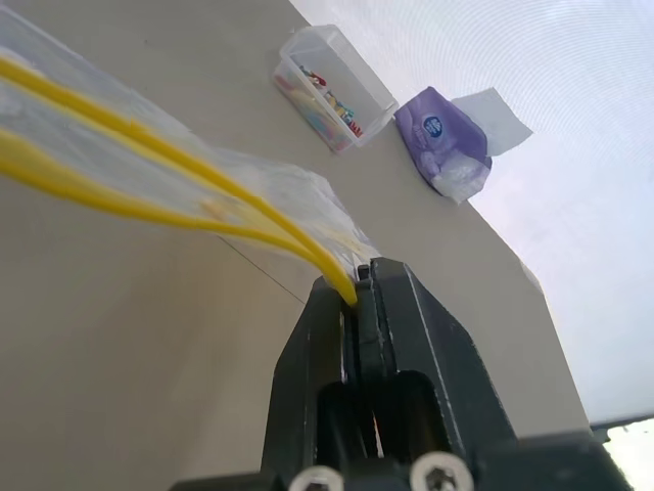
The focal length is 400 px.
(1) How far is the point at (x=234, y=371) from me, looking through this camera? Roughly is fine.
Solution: 162 mm
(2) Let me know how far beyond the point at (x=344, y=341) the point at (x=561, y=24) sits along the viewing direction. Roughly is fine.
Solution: 540 mm
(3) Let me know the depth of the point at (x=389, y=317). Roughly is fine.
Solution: 68 mm
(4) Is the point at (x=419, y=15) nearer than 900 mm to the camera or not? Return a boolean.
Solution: true
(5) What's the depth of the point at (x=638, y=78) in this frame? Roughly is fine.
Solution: 622 mm
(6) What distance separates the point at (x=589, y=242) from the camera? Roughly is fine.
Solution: 843 mm
